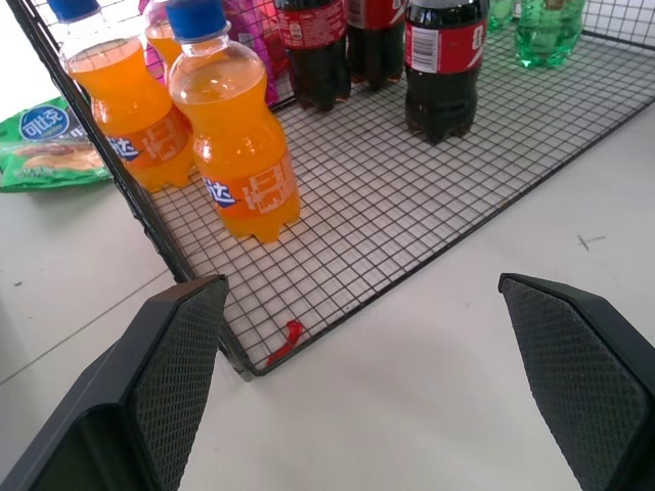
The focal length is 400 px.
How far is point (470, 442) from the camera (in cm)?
18.4
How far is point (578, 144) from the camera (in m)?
0.315
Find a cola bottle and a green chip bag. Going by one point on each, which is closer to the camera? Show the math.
Cola bottle: at (446, 30), depth: about 27.1 cm
Green chip bag: at (46, 150), depth: about 37.7 cm
Compare the depths: 27.1 < 37.7
Closer: cola bottle
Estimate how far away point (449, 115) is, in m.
0.316
